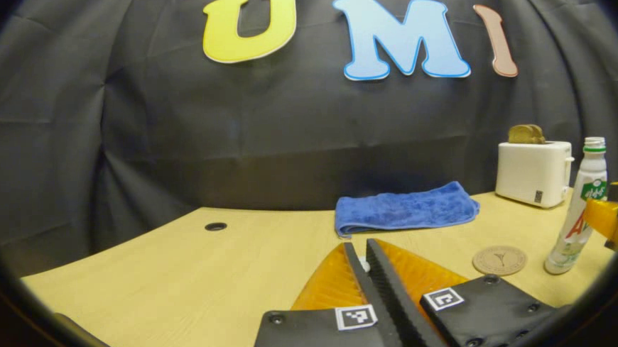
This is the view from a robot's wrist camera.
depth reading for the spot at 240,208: 65.7 cm
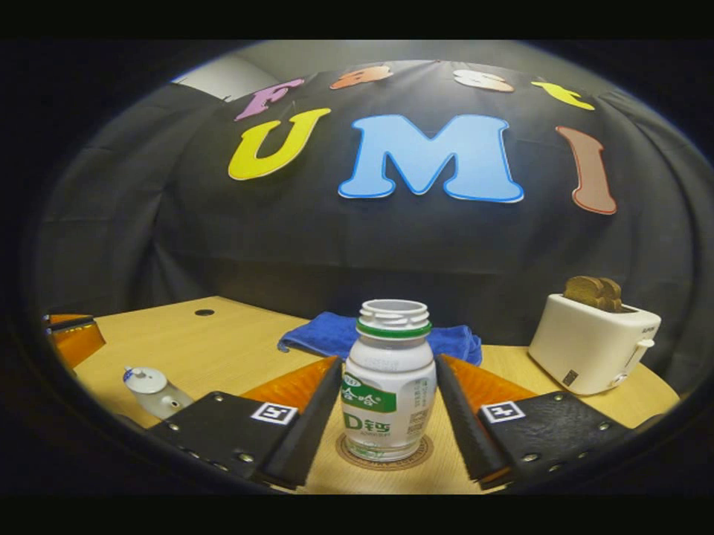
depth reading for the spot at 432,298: 44.0 cm
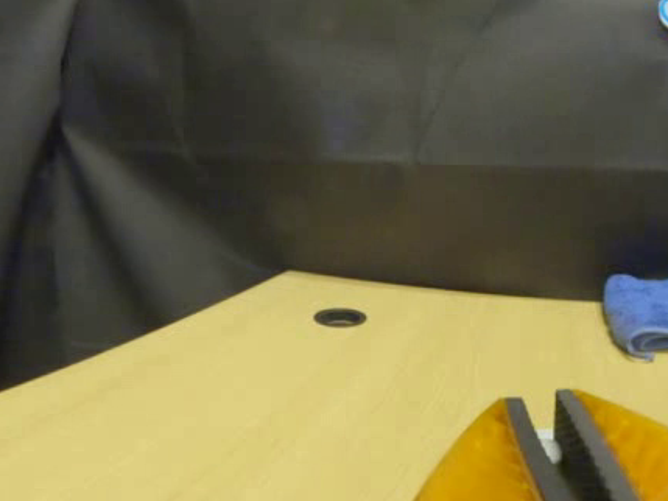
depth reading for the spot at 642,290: 50.0 cm
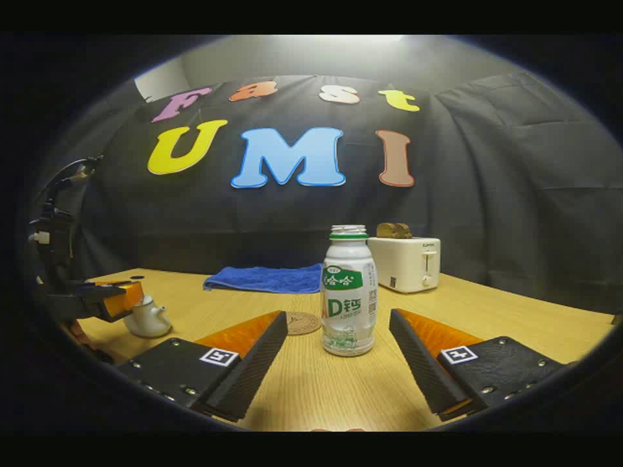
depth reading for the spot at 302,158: 63.8 cm
